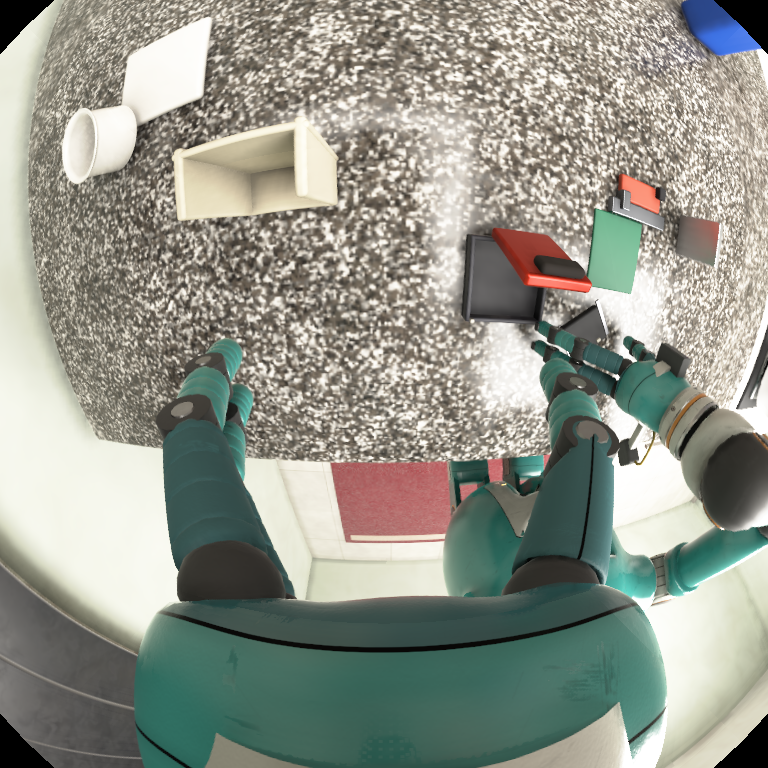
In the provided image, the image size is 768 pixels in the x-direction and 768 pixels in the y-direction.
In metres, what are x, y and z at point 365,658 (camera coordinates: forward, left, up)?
(0.022, 0.002, -0.028)

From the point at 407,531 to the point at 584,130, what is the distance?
224.6cm

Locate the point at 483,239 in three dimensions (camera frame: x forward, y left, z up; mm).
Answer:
(259, -95, 139)

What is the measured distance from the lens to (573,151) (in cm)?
21.6

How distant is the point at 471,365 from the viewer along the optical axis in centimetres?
35.1

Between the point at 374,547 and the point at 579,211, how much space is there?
243.3 centimetres

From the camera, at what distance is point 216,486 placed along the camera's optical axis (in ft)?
0.163

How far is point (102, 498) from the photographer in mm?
452

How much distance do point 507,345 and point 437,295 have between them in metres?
0.105

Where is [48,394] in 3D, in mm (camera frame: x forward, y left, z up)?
(331, 650, -20)

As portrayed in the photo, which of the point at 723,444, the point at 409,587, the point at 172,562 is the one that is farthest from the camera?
the point at 409,587

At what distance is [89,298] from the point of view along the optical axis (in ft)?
0.959

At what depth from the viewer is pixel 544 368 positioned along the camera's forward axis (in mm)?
123

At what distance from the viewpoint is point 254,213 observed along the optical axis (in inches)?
10.12

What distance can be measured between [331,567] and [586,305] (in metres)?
2.606

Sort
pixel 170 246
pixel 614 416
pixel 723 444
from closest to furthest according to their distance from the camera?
pixel 723 444
pixel 170 246
pixel 614 416

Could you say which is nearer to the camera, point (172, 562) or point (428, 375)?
point (428, 375)

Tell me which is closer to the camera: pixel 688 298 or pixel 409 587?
pixel 688 298

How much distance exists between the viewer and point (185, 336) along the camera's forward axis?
0.331 meters

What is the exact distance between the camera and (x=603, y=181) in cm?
22.8

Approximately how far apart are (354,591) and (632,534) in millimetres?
2801

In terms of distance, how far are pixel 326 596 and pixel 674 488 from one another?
140.16 inches

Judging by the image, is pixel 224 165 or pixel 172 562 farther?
pixel 172 562
